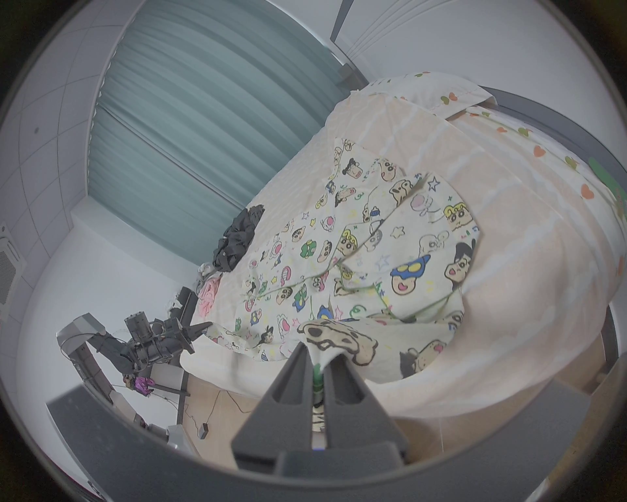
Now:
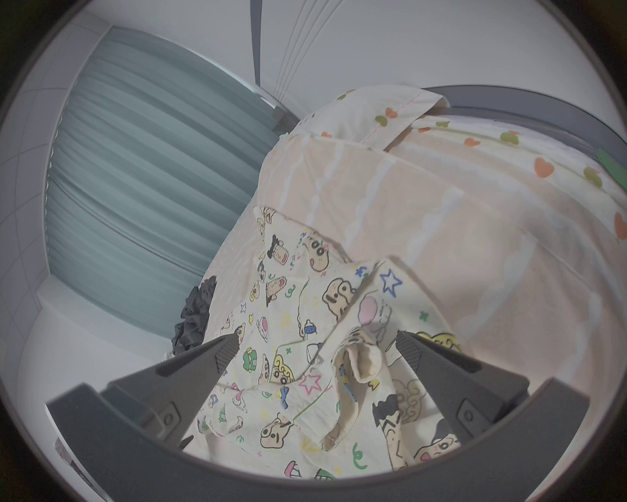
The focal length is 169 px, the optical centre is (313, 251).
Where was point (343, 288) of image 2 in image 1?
[405, 184]
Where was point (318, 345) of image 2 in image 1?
[380, 221]
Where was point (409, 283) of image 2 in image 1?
[444, 182]
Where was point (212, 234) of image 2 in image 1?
[260, 171]
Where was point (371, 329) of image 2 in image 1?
[418, 210]
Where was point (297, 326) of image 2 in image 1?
[362, 216]
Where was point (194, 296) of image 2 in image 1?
[242, 217]
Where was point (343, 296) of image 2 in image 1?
[404, 189]
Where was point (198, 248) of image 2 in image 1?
[243, 183]
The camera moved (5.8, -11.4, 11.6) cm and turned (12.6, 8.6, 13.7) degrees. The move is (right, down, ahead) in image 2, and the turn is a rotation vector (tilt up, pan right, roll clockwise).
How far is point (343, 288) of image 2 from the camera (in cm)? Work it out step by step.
Same point in image 1: (405, 184)
Lens distortion: too large to triangulate
Depth by eye ≈ 16.4 cm
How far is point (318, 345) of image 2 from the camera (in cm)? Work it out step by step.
Same point in image 1: (380, 221)
Lens distortion: too large to triangulate
Depth by eye ≈ 17.3 cm
